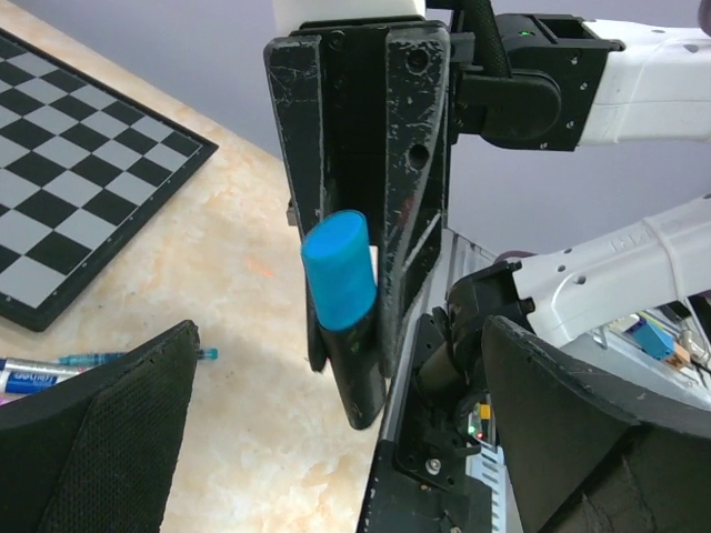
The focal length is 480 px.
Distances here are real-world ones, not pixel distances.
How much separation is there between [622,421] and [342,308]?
92 millimetres

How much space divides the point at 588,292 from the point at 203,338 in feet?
1.02

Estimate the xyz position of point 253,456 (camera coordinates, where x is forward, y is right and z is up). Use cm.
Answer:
(36.1, -7.7, -14.4)

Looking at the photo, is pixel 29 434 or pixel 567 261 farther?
pixel 567 261

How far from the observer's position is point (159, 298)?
1.362 feet

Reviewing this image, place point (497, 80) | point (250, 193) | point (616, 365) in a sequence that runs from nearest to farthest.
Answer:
1. point (497, 80)
2. point (250, 193)
3. point (616, 365)

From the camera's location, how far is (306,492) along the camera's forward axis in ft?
1.19

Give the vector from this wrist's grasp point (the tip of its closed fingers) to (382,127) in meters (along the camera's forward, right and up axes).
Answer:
(0.030, 0.014, 0.071)

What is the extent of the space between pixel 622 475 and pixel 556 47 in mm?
222

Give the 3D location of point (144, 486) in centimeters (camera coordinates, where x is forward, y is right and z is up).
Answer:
(10.4, -4.7, -4.9)

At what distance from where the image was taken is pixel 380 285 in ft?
0.57

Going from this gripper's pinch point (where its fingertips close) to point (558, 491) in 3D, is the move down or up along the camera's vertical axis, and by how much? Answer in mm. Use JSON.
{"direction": "down", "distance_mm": 25}

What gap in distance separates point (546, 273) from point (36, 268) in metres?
0.39

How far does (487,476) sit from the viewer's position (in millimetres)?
447

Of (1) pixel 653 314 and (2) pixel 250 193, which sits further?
(1) pixel 653 314

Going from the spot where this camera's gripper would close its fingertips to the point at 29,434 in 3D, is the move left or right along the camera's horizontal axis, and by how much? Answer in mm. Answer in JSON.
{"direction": "left", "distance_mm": 43}

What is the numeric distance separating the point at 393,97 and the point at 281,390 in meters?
0.30

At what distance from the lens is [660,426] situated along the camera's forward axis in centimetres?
6.9

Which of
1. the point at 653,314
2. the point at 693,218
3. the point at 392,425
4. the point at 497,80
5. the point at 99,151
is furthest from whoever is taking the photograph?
the point at 653,314

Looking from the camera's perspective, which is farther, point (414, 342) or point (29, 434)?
point (414, 342)

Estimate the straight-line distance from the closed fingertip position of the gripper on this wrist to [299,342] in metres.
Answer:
0.32

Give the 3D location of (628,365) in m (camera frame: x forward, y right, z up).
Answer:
(0.700, 0.394, -0.144)

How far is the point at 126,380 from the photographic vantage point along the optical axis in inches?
3.77

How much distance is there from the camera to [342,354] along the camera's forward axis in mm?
168

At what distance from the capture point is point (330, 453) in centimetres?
39.3

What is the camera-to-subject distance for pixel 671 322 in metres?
0.87

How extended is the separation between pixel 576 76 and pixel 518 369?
190mm
